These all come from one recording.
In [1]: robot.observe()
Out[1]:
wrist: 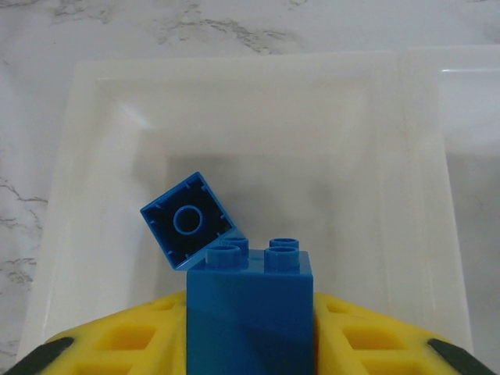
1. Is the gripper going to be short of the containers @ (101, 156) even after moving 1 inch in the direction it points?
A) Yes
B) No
A)
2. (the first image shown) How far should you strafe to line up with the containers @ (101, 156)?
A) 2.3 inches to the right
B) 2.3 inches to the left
B)
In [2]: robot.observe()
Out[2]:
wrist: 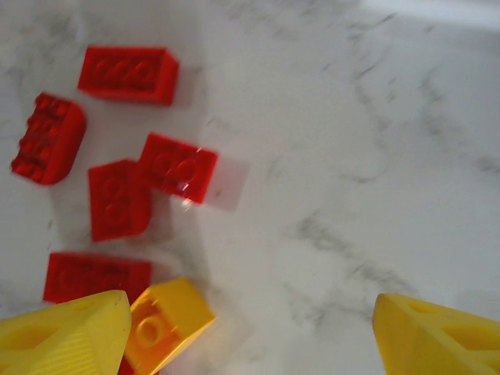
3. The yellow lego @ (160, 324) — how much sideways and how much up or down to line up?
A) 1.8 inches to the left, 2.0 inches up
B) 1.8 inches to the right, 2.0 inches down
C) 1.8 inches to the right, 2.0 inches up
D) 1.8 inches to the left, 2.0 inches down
D)
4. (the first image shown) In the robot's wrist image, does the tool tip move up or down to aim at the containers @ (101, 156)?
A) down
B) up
B)
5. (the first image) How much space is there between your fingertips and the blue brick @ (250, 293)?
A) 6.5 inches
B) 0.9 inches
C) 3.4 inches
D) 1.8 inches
B)
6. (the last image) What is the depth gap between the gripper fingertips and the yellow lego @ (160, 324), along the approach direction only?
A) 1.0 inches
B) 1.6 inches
B)
